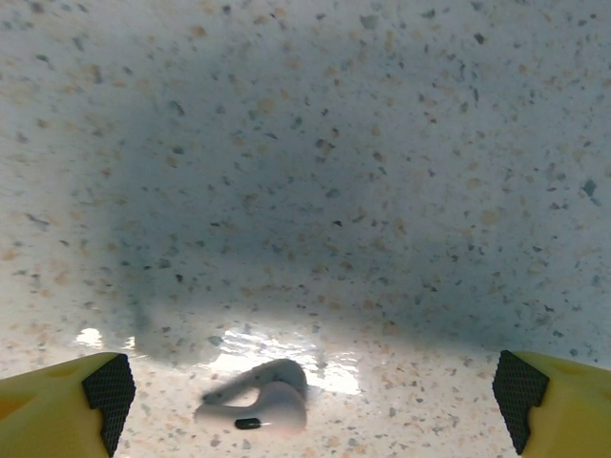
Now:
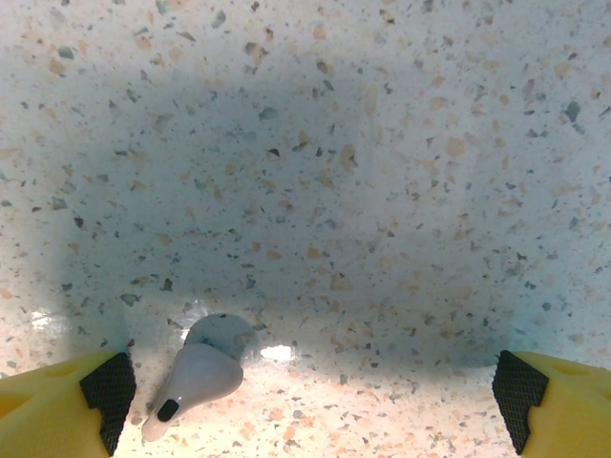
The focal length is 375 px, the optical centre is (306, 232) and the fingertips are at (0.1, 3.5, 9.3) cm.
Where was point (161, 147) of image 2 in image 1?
[247, 219]
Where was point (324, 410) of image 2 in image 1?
[375, 439]
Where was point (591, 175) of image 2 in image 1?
[608, 239]
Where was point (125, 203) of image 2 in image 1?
[216, 264]
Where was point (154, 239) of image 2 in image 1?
[238, 292]
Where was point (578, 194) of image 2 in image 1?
[597, 255]
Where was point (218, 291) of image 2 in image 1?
[288, 335]
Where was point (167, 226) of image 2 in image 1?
[249, 282]
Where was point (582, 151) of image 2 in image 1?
[600, 219]
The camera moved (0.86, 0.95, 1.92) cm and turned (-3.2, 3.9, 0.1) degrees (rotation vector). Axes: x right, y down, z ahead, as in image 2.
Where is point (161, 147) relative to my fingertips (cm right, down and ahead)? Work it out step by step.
In image 1: (247, 219)
Lens distortion: small
With the camera's turn undone = (247, 219) rotated by (3.2, -3.9, -0.1) degrees = (220, 198)
Parallax in x = 220 − 161 = 59 px
Pixels from centre = 220 − 306 = -86 px
Depth = (focal length × move right − pixels from centre × move ahead) ÷ parallax = (375 × 0.86 − (-86) × 1.92) ÷ 59 = (322.5 − (-165.12)) ÷ 59 = 487.62 ÷ 59 = 8.3 cm
Right of the camera = (x − centre x) × depth ÷ focal length = (161 − 306) × 8.3 ÷ 375 = -3.2 cm
Down from the camera = (y − centre y) × depth ÷ focal length = (147 − 232) × 8.3 ÷ 375 = -1.9 cm
From the fingertips = (right, down, depth) − fingertips = (-3.2, -1.9, 8.3) − (0.1, 3.5, 9.3) = (-3.3, -5.4, -1.0) cm
Between the fingers? no
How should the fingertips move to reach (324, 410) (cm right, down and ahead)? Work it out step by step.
In image 1: (375, 439)
Lens distortion: small
With the camera's turn undone = (375, 439) rotated by (3.2, -3.9, -0.1) degrees = (348, 410)
Parallax in x = 348 − 324 = 24 px
Pixels from centre = 348 − 306 = 42 px
Depth = (focal length × move right − pixels from centre × move ahead) ÷ parallax = (375 × 0.86 − 42 × 1.92) ÷ 24 = (322.5 − 80.64) ÷ 24 = 241.86 ÷ 24 = 10.1 cm
Right of the camera = (x − centre x) × depth ÷ focal length = (324 − 306) × 10.1 ÷ 375 = 0.5 cm
Down from the camera = (y − centre y) × depth ÷ focal length = (410 − 232) × 10.1 ÷ 375 = 4.8 cm
From the fingertips = (right, down, depth) − fingertips = (0.5, 4.8, 10.1) − (0.1, 3.5, 9.3) = (0.4, 1.3, 0.8) cm
Between the fingers? maybe
